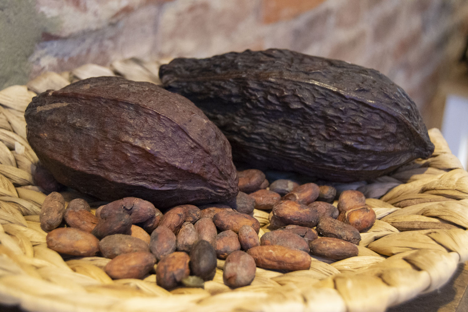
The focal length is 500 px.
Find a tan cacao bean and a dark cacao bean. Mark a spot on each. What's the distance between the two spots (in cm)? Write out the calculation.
Tan cacao bean: pixel (280, 257), depth: about 19.4 cm
Dark cacao bean: pixel (203, 260), depth: about 18.3 cm
Offset in the image plane: about 2.9 cm
Depth offset = 19.4 - 18.3 = 1.1 cm
Total distance = sqrt(offset in the image plane^2 + depth offset^2) = sqrt(2.9^2 + 1.1^2) = 3.1 cm
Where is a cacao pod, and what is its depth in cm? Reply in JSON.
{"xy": [303, 113], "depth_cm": 24.2}
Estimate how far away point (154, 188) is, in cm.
21.1
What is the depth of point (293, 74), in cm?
24.4
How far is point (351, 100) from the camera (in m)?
0.236
